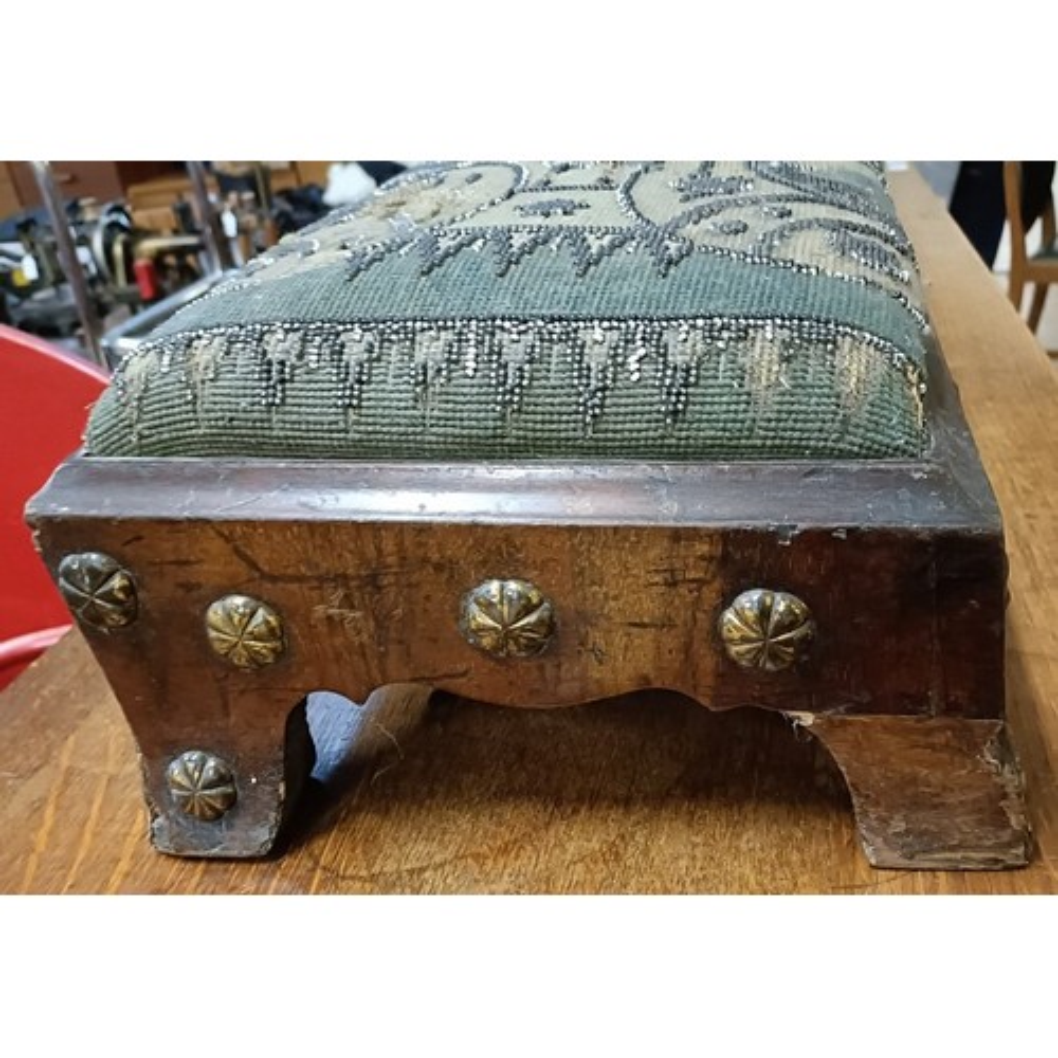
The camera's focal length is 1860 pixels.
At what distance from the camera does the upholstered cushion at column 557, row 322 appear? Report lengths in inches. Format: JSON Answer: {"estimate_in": 21.2}
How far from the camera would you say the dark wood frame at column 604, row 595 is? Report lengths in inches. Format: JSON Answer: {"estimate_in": 21.2}
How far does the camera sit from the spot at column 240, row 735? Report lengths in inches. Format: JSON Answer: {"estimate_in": 23.0}
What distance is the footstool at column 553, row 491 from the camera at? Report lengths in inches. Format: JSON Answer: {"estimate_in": 20.9}
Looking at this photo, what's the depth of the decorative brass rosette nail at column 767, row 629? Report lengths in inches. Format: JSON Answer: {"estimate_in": 20.8}
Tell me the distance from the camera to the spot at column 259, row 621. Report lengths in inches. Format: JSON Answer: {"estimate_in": 21.9}
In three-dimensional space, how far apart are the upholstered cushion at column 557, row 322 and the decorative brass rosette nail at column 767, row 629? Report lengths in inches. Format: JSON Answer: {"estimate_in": 4.2}
